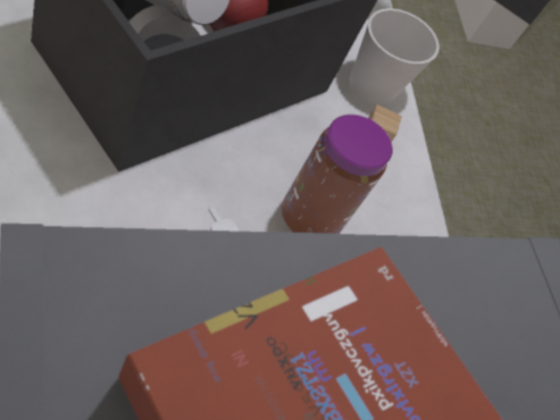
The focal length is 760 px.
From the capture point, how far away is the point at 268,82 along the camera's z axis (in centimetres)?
82.8

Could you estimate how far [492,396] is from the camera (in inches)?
12.73

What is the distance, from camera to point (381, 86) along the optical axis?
36.56 inches

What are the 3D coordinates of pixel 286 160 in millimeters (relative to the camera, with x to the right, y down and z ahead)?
(8, -56, 865)

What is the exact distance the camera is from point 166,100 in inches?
28.54

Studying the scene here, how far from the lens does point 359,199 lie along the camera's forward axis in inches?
29.54

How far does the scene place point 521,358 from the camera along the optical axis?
33.9 cm

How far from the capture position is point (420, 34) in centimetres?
94.1

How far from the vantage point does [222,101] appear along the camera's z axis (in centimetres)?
79.7

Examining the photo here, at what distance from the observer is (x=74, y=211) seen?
741mm

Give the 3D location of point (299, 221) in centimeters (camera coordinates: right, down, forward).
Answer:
(2.0, 1.2, 79.0)
